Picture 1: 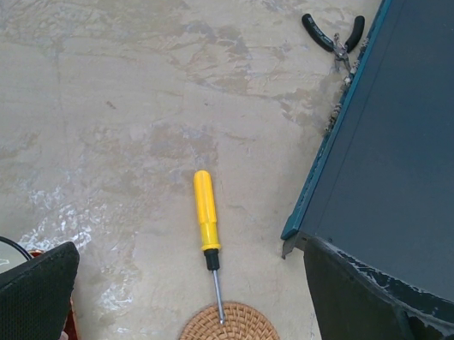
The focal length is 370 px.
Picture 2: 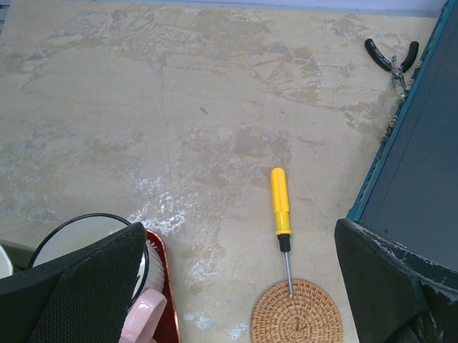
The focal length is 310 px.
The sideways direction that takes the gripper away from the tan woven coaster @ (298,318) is left.
